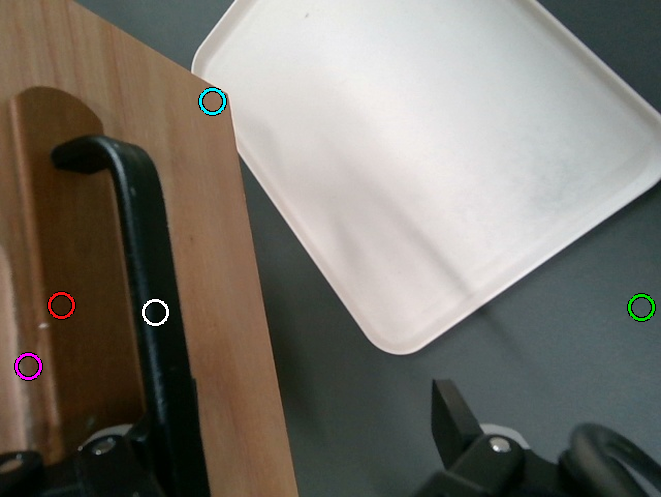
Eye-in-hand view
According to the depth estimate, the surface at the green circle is 281 mm from the camera.
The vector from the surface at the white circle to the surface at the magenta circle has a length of 43 mm.
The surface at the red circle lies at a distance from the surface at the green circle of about 343 mm.
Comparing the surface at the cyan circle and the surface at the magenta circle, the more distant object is the surface at the cyan circle.
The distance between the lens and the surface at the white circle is 115 mm.
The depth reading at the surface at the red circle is 126 mm.
